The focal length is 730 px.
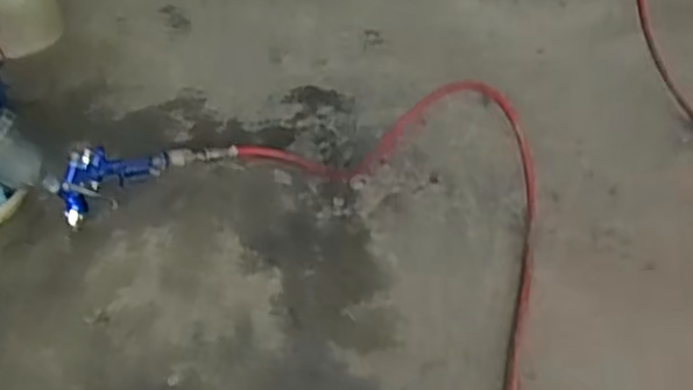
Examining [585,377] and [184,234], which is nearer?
[585,377]

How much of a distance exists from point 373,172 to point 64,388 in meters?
0.640

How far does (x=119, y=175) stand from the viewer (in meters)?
1.221

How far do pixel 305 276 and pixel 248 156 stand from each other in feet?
1.072

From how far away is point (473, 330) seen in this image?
104.4cm

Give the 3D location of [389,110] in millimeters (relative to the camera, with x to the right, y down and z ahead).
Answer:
(90, -179, 1530)

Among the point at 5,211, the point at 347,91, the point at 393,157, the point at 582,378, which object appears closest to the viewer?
the point at 582,378

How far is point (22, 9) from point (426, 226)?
1165 mm

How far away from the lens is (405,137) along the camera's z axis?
4.598ft

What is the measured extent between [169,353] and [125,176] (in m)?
0.352

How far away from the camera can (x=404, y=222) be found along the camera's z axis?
1.227 m

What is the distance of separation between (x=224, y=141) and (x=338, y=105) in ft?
0.830

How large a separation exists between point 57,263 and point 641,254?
3.130ft

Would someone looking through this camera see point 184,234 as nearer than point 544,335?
No

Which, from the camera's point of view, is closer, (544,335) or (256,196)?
(544,335)

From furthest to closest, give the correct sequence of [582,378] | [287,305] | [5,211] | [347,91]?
[347,91], [5,211], [287,305], [582,378]

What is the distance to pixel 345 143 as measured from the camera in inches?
56.53

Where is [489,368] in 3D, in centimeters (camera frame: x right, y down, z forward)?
(19.4, 23.6, 99.3)

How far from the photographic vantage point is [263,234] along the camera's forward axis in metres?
1.200

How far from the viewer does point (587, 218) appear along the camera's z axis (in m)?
1.237

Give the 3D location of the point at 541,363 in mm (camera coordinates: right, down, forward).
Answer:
(258, 225, 975)

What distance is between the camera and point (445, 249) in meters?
1.170

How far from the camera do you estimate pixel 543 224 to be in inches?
48.15
